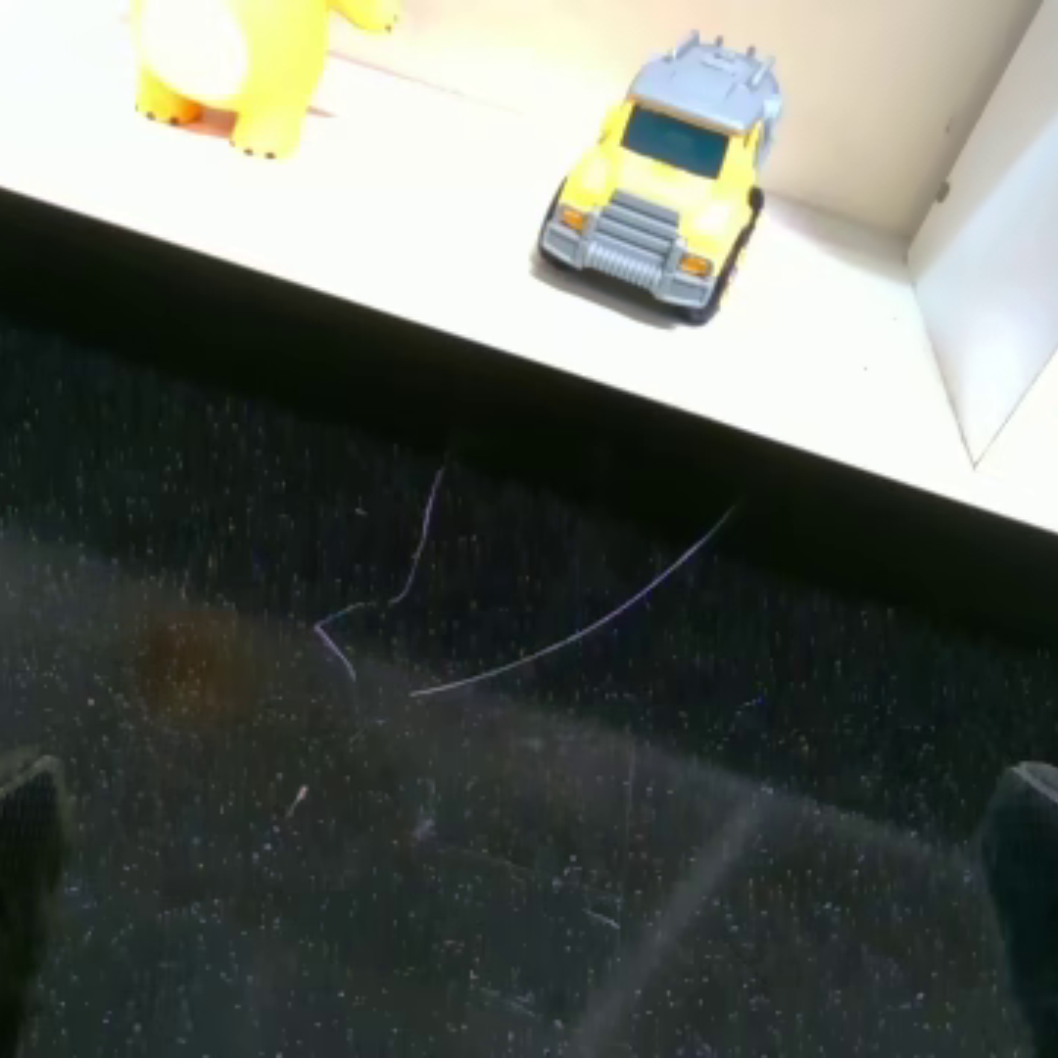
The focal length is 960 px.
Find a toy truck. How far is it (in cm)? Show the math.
Pixel: (653, 210)
Opposite edges: (601, 134), (760, 203)
Span in the image = √((760 - 601)² + (203 - 134)²) = 173 px
Physical span ≈ 5.7 cm
Distance = focal length × physical span / span in the image = 960 × 5.7 / 173 = 31.6 cm
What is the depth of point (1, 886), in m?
0.09
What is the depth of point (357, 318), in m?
0.45
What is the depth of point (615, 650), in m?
0.32
